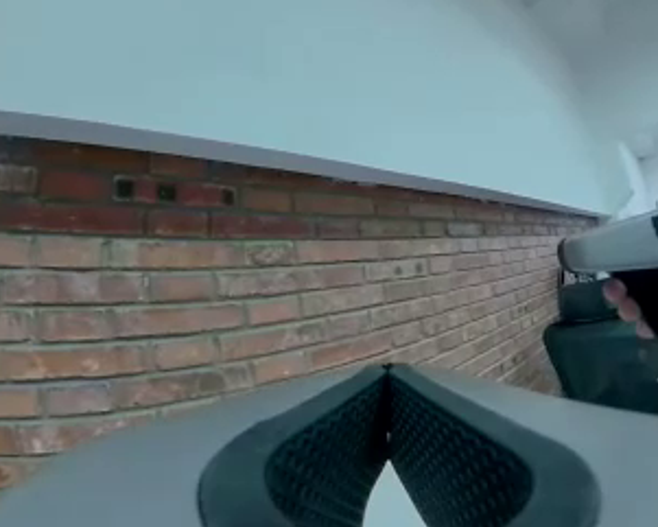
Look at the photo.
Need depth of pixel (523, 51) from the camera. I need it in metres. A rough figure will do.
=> about 1.46 m
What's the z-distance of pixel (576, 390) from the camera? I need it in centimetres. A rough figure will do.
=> about 88 cm
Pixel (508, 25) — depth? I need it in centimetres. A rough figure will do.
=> about 141 cm
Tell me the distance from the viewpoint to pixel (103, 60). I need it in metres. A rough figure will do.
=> about 0.39 m
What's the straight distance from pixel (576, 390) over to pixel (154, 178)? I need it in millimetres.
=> about 1295 mm
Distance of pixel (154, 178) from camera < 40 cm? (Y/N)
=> N
